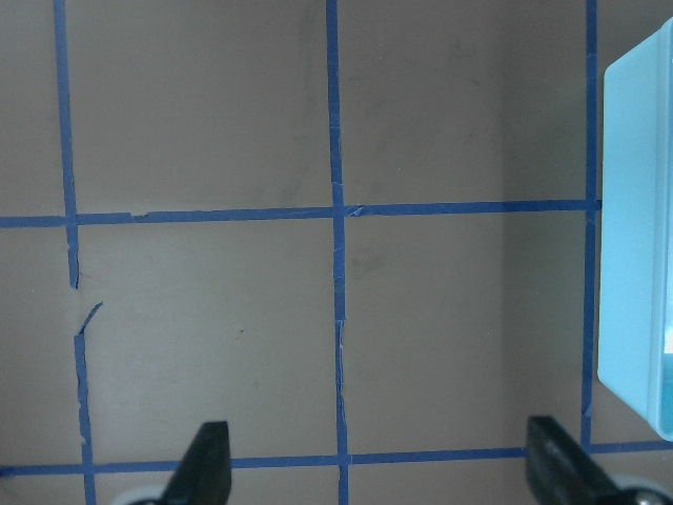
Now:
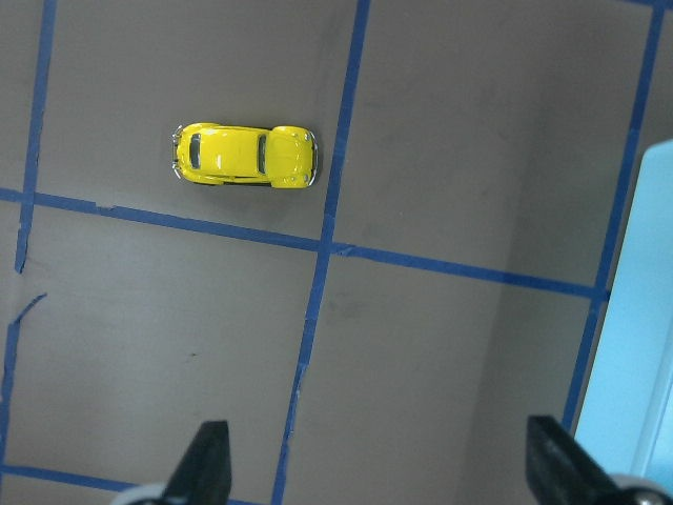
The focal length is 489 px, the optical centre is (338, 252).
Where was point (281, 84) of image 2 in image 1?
[272, 76]
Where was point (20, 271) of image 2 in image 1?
[76, 287]
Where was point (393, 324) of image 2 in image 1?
[413, 269]
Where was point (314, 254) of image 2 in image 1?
[330, 219]
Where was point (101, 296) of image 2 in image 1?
[151, 294]
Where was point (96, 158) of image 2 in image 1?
[124, 173]
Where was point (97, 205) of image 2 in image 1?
[132, 215]
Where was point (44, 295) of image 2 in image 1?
[100, 303]
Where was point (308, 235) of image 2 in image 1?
[321, 204]
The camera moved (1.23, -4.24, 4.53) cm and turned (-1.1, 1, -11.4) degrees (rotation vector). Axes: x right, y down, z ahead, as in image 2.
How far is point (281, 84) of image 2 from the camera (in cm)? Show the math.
Match in image 1: (272, 76)
Lens distortion: small
Without the rotation = (272, 76) rotated by (1.1, -1, 11.4) degrees = (300, 54)
Parallax in y = 54 − 84 = -30 px
Pixels from centre = 54 − 252 = -198 px
Depth = (focal length × move down − pixels from centre × move ahead) ÷ parallax = (489 × (-4.24) − (-198) × 4.53) ÷ (-30) = (-2073.36 − (-896.94)) ÷ (-30) = -1176.42 ÷ (-30) = 39.2 cm
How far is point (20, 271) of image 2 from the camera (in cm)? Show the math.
Match in image 1: (76, 287)
Lens distortion: small
Without the rotation = (76, 287) rotated by (1.1, -1, 11.4) degrees = (64, 224)
Parallax in y = 224 − 271 = -47 px
Pixels from centre = 224 − 252 = -28 px
Depth = (focal length × move down − pixels from centre × move ahead) ÷ parallax = (489 × (-4.24) − (-28) × 4.53) ÷ (-47) = (-2073.36 − (-126.84)) ÷ (-47) = -1946.52 ÷ (-47) = 41.4 cm
